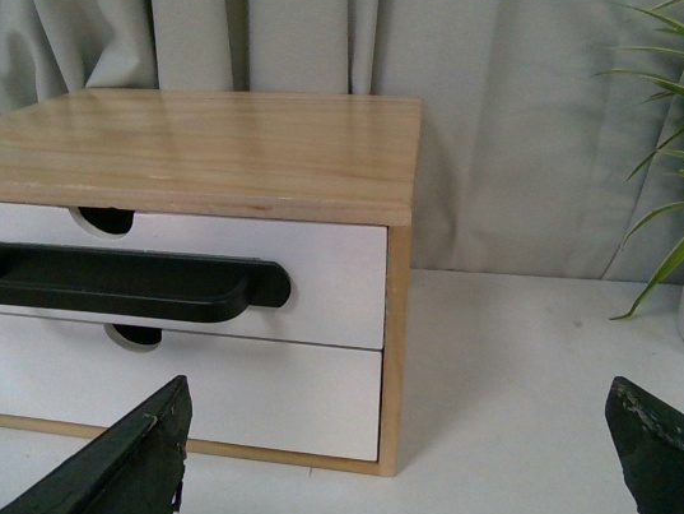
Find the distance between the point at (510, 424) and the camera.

~40.3cm

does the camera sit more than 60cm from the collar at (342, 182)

Not in frame

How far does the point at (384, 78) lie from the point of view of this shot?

~49.7cm

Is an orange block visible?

No

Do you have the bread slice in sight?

No

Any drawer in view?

Yes

